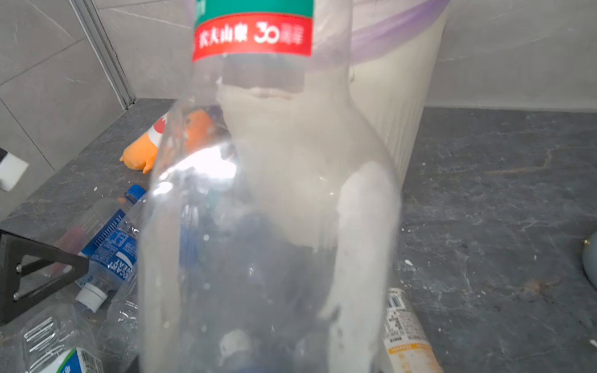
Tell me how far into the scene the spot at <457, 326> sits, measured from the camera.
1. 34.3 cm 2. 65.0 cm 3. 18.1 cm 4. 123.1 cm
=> 1
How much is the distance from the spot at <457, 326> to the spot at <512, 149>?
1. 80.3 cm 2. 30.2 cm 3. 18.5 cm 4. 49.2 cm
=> 2
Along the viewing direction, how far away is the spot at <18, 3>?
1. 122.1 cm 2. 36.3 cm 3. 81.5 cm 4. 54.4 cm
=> 4
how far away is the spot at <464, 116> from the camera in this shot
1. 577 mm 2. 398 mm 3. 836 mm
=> 1
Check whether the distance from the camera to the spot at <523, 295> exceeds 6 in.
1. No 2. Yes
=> 2
